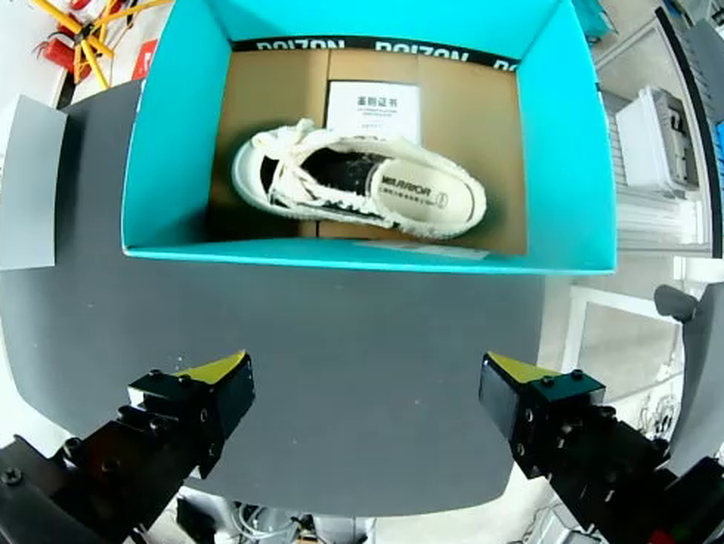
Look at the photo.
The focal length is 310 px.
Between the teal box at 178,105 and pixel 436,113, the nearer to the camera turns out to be the teal box at 178,105.
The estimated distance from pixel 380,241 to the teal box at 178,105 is 0.259 m.
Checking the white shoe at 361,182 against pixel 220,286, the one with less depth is the white shoe at 361,182.
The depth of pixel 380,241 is 0.330 m.
